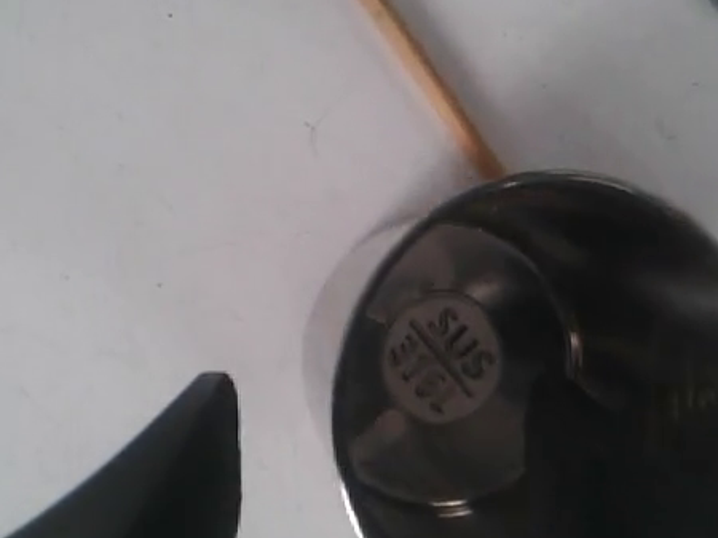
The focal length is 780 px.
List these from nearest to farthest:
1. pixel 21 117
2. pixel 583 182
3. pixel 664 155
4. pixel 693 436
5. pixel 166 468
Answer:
1. pixel 166 468
2. pixel 583 182
3. pixel 693 436
4. pixel 21 117
5. pixel 664 155

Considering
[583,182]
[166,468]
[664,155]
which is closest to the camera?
[166,468]

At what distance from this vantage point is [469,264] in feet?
0.688

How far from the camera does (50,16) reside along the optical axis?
198 millimetres

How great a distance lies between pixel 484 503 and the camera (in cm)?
20.6

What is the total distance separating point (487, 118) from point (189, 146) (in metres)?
0.082

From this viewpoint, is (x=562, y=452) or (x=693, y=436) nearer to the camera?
(x=562, y=452)

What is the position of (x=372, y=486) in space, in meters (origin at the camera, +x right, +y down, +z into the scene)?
(0.004, 0.055, 0.204)

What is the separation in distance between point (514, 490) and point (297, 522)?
0.185 feet

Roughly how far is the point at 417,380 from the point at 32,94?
12.1 cm

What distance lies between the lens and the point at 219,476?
0.105 metres

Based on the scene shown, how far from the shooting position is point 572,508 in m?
0.098

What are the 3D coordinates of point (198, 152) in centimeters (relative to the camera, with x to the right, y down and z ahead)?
(-4.1, -3.0, 20.2)

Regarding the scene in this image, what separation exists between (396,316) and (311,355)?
24 mm

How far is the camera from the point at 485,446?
0.210 m

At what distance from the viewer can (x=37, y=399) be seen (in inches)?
7.59

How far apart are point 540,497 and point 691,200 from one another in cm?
14.4

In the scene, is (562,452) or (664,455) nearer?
(562,452)

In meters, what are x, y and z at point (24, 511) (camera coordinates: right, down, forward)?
(-0.078, 0.056, 0.191)

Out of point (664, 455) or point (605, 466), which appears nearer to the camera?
point (605, 466)

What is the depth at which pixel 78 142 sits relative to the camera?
197 mm

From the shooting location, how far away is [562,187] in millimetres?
141

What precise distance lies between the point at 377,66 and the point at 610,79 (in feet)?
0.223
